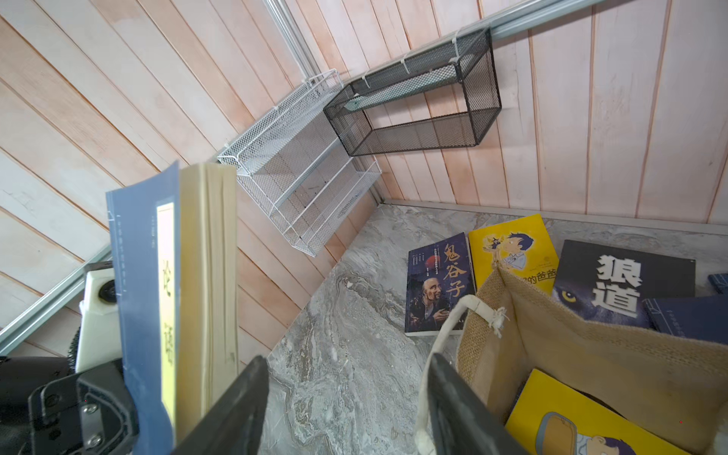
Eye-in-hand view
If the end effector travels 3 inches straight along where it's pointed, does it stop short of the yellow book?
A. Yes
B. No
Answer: A
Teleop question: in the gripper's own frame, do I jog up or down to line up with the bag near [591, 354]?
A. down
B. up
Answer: A
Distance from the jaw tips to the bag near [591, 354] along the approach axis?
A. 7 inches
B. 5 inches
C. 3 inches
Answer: B
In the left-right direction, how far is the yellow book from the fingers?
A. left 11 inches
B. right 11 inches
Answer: B
